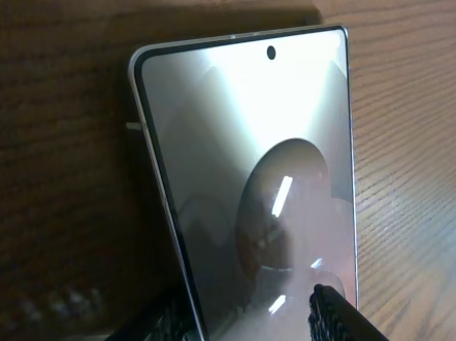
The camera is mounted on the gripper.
- Please give the horizontal and the vertical move that line up the jaws with the phone at [241, 94]. I need it in cm.
- Left by 0.1 cm and up by 5.5 cm.
- Forward distance along the tool axis, fingertips to the phone at [241, 94], in cm?
- About 2.0 cm.
